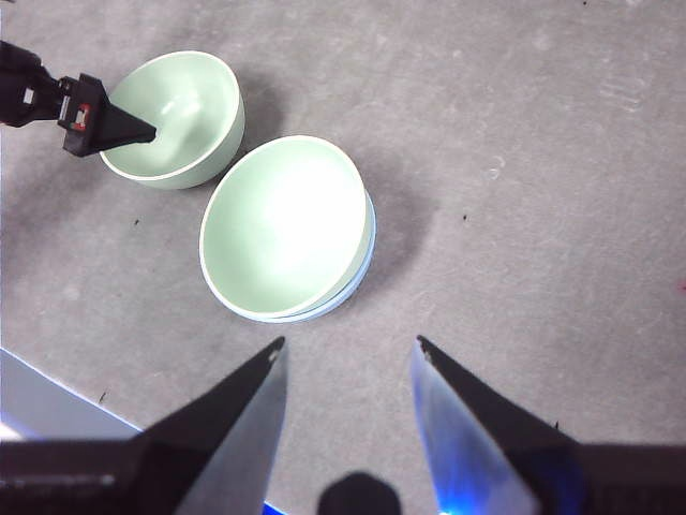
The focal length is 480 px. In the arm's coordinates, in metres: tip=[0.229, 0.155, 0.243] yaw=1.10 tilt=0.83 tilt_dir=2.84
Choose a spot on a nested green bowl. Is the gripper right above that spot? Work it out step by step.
Nested green bowl: pixel (284, 225)
Going straight down, the gripper lands at: (407, 434)
Offset right in the picture ≈ -0.096 m
Offset up in the picture ≈ 0.166 m
Picture right, in the arm's axes = (cos(yaw), sin(yaw)) = (cos(1.10), sin(1.10)) = (0.454, 0.891)
Picture up, in the arm's axes = (-sin(yaw), cos(yaw)) = (-0.891, 0.454)
Move = offset right × picture right + offset up × picture up = -0.096 × (0.454, 0.891) + 0.166 × (-0.891, 0.454) = (-0.191, -0.010) m
Target = tip + move = (0.229, 0.155) + (-0.191, -0.010) = (0.038, 0.145) m
Distance to move = √((-0.191)² + (-0.010)²) = 0.191 m
Lined up (within 0.02 m)? 0.191 ≥ 0.02, so no
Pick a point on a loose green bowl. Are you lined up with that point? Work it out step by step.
Loose green bowl: pixel (177, 119)
Going straight down, the gripper lands at: (407, 434)
Offset right in the picture ≈ -0.212 m
Offset up in the picture ≈ 0.294 m
Picture right, in the arm's axes = (cos(yaw), sin(yaw)) = (cos(1.10), sin(1.10)) = (0.454, 0.891)
Picture up, in the arm's axes = (-sin(yaw), cos(yaw)) = (-0.891, 0.454)
Move = offset right × picture right + offset up × picture up = -0.212 × (0.454, 0.891) + 0.294 × (-0.891, 0.454) = (-0.358, -0.055) m
Target = tip + move = (0.229, 0.155) + (-0.358, -0.055) = (-0.129, 0.100) m
Distance to move = √((-0.358)² + (-0.055)²) = 0.362 m
Lined up (within 0.02 m)? 0.362 ≥ 0.02, so no
